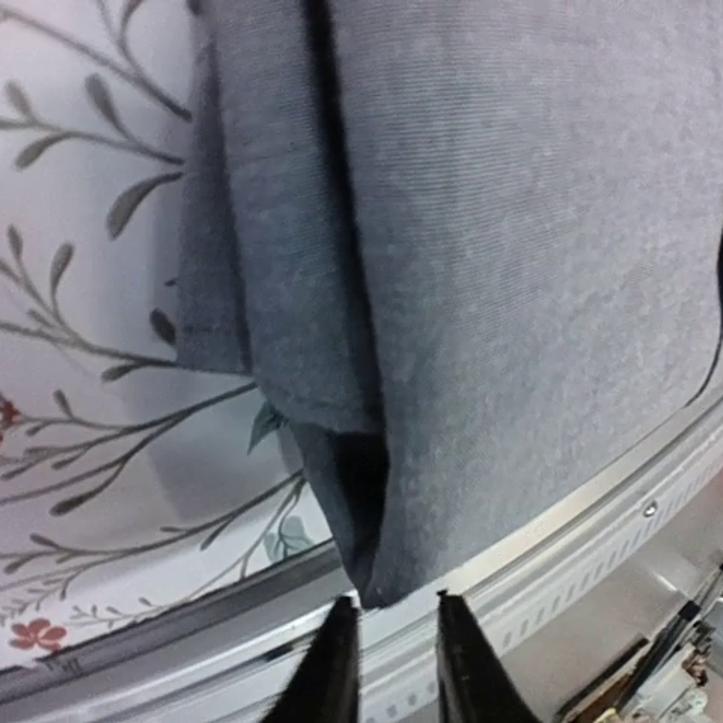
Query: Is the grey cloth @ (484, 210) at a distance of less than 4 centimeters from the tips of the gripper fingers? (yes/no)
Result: no
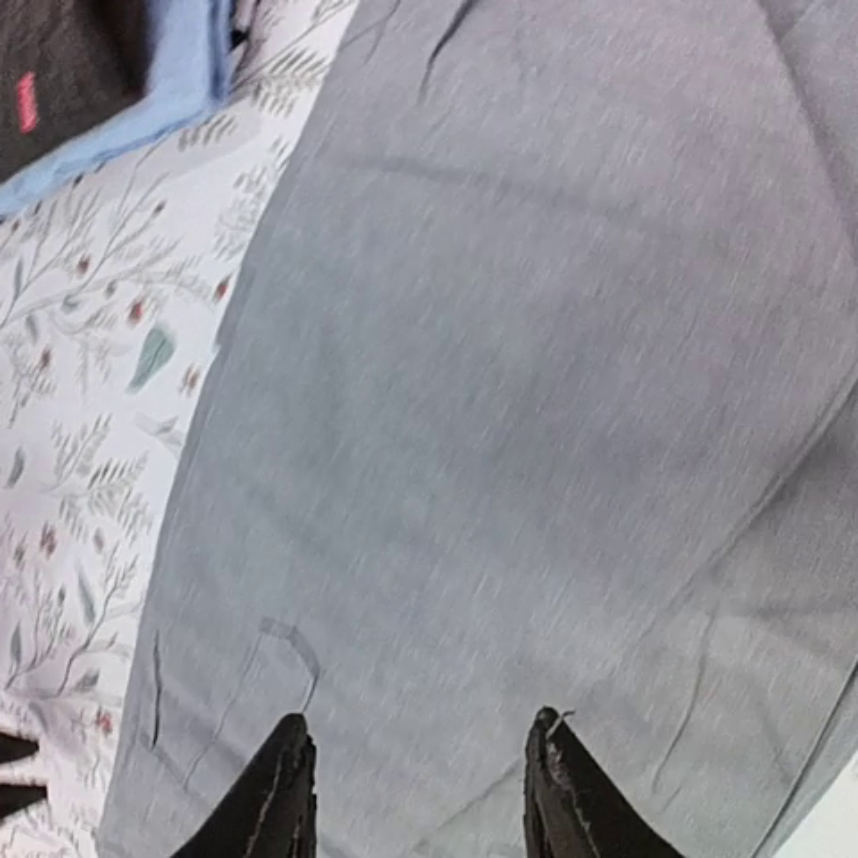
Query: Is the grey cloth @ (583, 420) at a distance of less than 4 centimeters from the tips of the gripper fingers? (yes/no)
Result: no
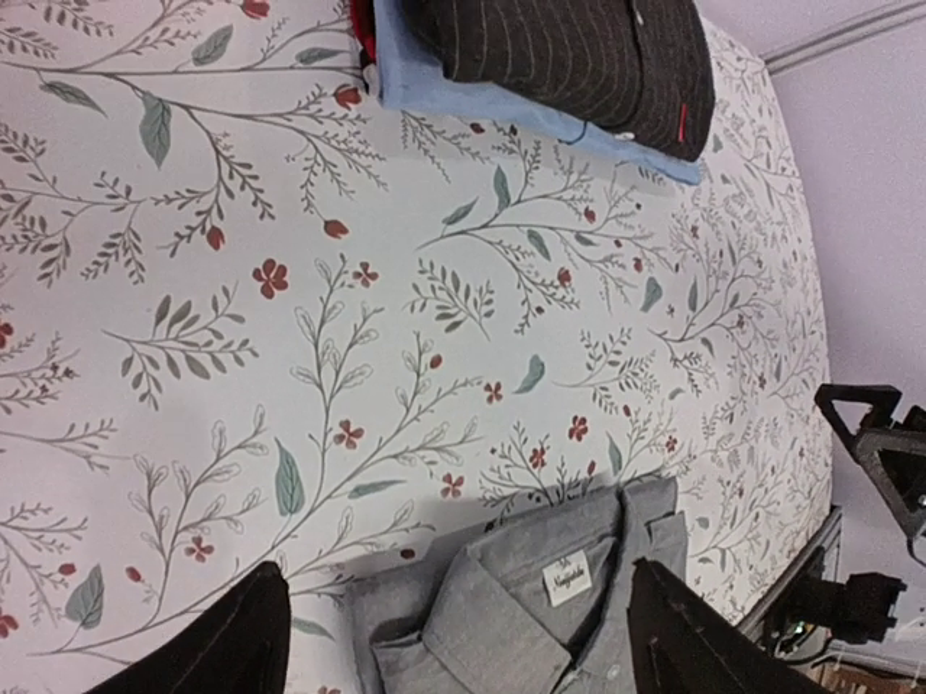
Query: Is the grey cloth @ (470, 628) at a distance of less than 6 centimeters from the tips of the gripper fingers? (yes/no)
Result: no
